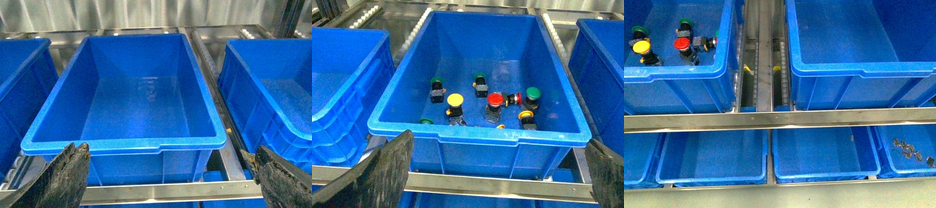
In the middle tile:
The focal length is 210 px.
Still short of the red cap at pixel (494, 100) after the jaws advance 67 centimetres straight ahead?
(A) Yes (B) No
(B)

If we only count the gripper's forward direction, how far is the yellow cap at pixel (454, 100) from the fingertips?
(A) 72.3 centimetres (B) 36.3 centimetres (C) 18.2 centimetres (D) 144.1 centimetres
(B)

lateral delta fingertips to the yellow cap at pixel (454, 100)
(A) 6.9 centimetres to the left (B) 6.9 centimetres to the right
(A)

